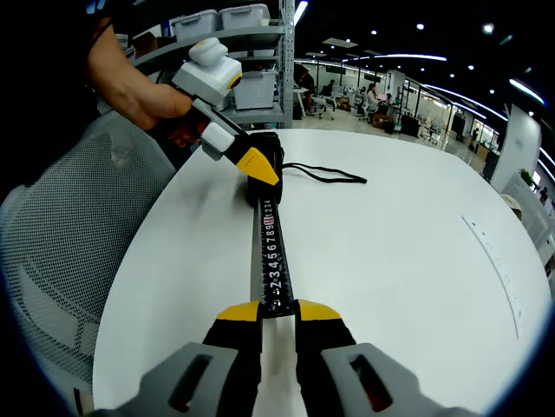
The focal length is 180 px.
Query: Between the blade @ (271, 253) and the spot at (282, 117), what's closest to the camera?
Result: blade @ (271, 253)
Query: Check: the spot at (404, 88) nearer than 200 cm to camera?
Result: Nope
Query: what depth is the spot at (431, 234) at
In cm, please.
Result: 21.0
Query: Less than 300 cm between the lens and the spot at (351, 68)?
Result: Nope
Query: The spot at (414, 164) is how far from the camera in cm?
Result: 40.3
